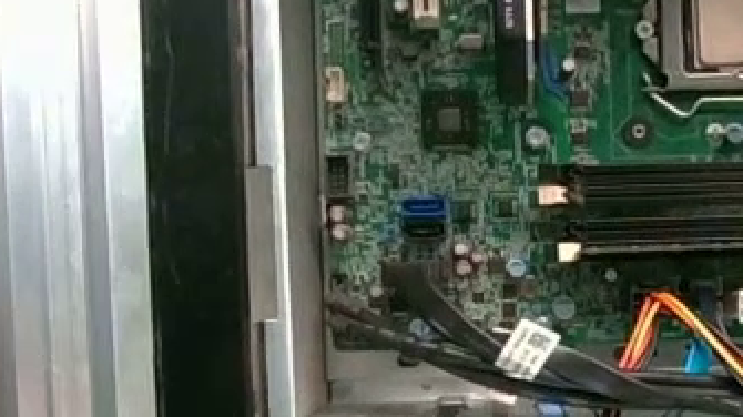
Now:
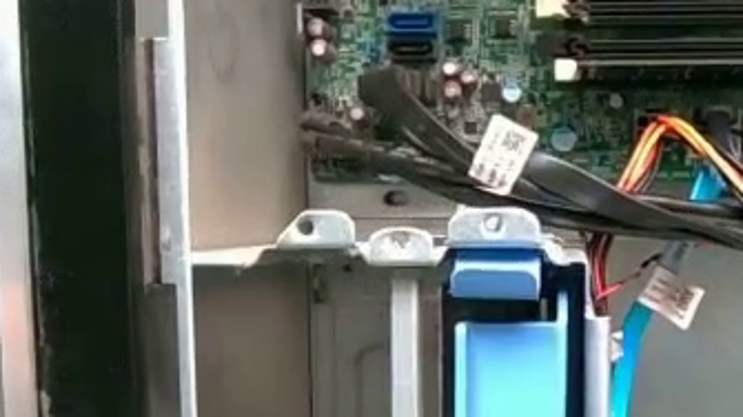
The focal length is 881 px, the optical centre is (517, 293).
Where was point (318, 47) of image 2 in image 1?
[338, 231]
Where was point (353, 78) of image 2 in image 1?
[371, 256]
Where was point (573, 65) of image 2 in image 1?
[575, 248]
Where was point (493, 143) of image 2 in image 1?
[519, 341]
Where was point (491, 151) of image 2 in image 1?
[517, 348]
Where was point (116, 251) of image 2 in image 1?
out of view
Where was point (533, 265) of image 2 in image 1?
out of view
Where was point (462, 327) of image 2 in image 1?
out of view
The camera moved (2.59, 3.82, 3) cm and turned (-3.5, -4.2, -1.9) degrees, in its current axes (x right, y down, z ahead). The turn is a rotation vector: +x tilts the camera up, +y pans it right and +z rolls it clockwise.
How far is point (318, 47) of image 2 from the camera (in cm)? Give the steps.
Same point in image 1: (338, 231)
Lens distortion: small
Without the rotation = (338, 231) rotated by (3.5, 4.2, 1.9) degrees = (406, 173)
Parallax in y = 173 - 47 = 126 px
Pixels from centre = 173 - 293 = -120 px
Depth = (focal length × move down - pixels from centre × move ahead) / parallax = (881 × 3.82 - (-120) × 3) / 126 = (3365.42 - (-360)) / 126 = 3725.42 / 126 = 29.6 cm
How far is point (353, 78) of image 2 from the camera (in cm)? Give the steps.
Same point in image 1: (371, 256)
Lens distortion: small
Without the rotation = (371, 256) rotated by (3.5, 4.2, 1.9) degrees = (438, 199)
Parallax in y = 199 - 78 = 121 px
Pixels from centre = 199 - 293 = -94 px
Depth = (focal length × move down - pixels from centre × move ahead) / parallax = (881 × 3.82 - (-94) × 3) / 121 = (3365.42 - (-282)) / 121 = 3647.42 / 121 = 30.1 cm
